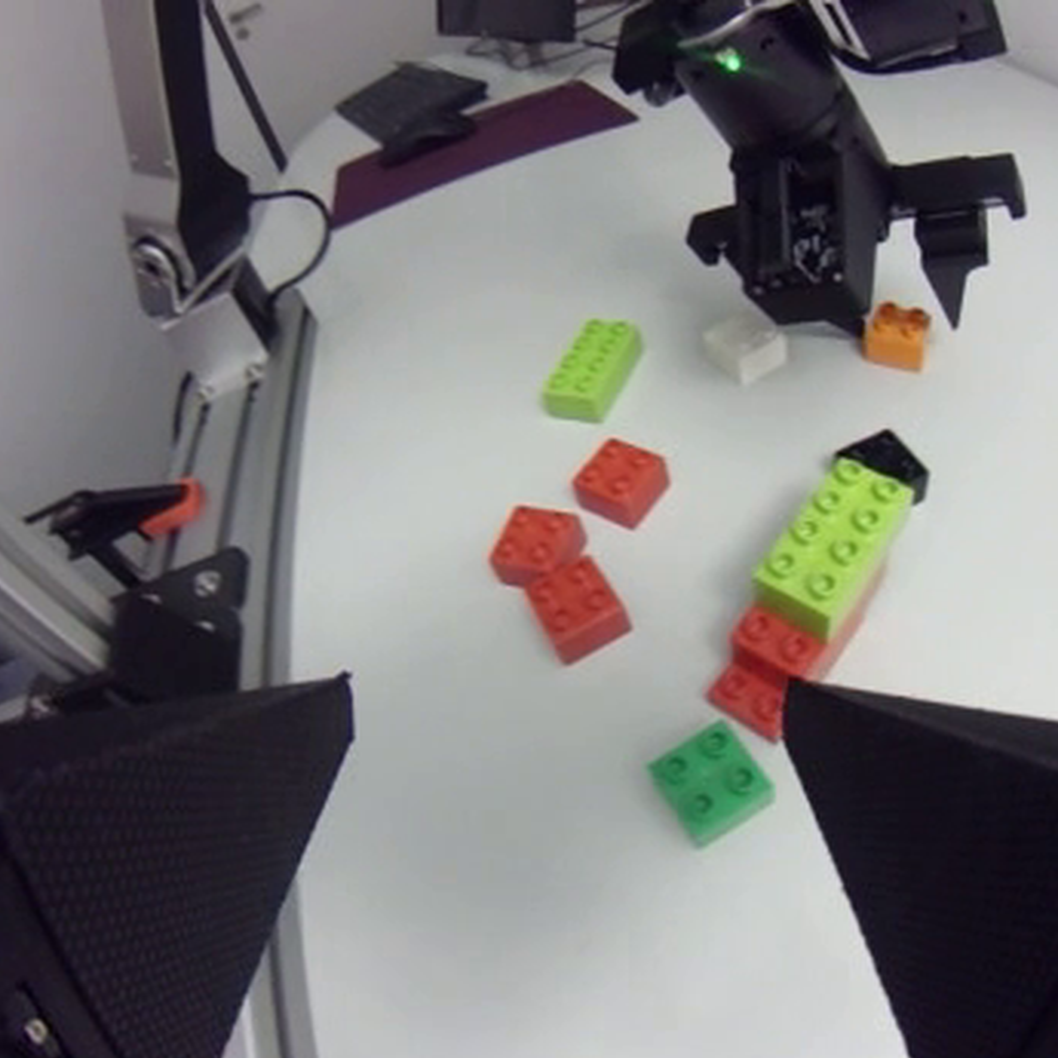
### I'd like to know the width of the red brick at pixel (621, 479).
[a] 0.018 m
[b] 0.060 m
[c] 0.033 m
[c] 0.033 m

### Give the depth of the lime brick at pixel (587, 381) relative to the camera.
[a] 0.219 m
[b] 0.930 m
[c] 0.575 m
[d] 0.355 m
[d] 0.355 m

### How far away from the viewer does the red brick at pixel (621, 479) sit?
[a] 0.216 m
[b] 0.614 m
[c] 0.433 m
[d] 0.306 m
[d] 0.306 m

